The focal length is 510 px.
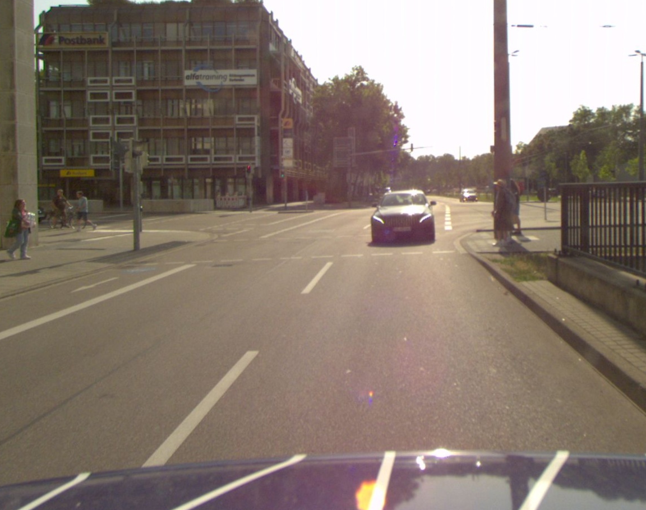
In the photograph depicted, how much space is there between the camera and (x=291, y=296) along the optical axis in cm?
844

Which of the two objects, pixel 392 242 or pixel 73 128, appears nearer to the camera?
pixel 392 242

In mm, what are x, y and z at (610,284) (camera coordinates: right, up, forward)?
(3239, -338, 5380)

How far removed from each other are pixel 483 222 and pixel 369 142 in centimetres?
4123

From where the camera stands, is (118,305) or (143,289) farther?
(143,289)

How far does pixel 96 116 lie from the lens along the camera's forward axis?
54.5 m

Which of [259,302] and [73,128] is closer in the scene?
[259,302]

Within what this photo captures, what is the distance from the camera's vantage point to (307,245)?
51.1ft

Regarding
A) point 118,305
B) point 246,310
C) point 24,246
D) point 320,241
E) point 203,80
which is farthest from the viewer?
point 203,80

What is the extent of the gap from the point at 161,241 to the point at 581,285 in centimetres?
1568

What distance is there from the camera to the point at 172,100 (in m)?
55.1

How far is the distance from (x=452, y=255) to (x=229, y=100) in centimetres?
4655

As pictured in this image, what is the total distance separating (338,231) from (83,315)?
40.7ft

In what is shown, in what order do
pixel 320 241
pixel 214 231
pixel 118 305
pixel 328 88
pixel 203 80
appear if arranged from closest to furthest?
pixel 118 305 < pixel 320 241 < pixel 214 231 < pixel 203 80 < pixel 328 88

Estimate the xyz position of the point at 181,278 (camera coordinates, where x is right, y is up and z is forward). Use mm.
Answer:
(-2780, -437, 11047)

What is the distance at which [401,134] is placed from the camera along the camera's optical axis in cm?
6852

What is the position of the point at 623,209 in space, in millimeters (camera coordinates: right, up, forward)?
(3006, 442, 4692)

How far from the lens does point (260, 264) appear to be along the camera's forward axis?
40.9 ft

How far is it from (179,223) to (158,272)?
52.8 ft

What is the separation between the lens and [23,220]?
13.5 metres

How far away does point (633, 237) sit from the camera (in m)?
4.53

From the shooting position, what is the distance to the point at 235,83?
51.4 metres

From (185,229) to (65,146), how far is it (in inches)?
1555
